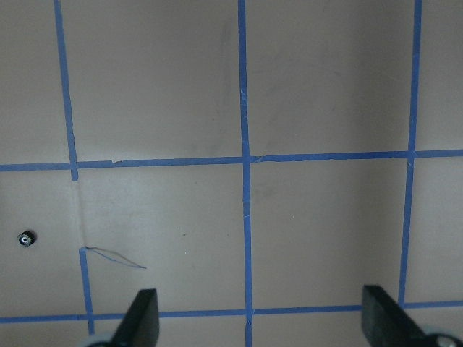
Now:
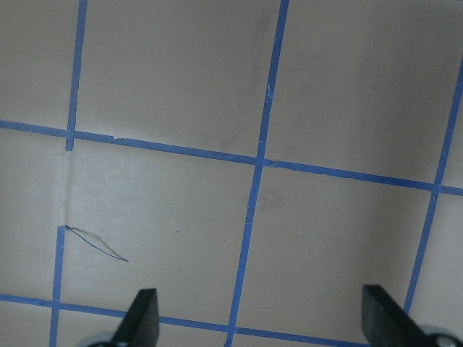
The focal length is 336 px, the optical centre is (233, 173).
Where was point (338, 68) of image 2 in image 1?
[302, 62]
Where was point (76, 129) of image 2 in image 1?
[77, 160]
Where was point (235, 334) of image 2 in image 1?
[253, 315]
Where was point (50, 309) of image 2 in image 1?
[86, 321]
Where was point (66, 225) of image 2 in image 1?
[85, 246]
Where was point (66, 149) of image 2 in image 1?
[73, 179]
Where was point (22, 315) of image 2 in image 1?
[62, 331]
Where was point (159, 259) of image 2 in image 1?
[173, 262]
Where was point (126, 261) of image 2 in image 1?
[145, 268]
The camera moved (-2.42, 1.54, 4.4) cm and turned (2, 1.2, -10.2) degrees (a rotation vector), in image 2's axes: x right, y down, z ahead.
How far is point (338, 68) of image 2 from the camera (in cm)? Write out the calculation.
In image 1: (302, 62)
Lens distortion: small
With the camera's turn undone = (302, 62) rotated by (-2, -1.2, 10.2) degrees = (311, 88)
Shift in x = 311 - 338 = -27 px
Pixels from centre = 311 - 233 = 78 px
Depth = (focal length * move right - pixels from centre * move ahead) / shift = (336 * (-2.42) - 78 * 4.4) / (-27) = (-813.12 - 343.2) / (-27) = -1156.32 / (-27) = 42.8 cm
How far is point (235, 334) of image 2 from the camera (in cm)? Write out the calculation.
In image 1: (253, 315)
Lens distortion: small
With the camera's turn undone = (253, 315) rotated by (-2, -1.2, 10.2) degrees = (219, 330)
Shift in x = 219 - 235 = -16 px
Pixels from centre = 219 - 233 = -14 px
Depth = (focal length * move right - pixels from centre * move ahead) / shift = (336 * (-2.42) - (-14) * 4.4) / (-16) = (-813.12 - (-61.6)) / (-16) = -751.52 / (-16) = 47.0 cm
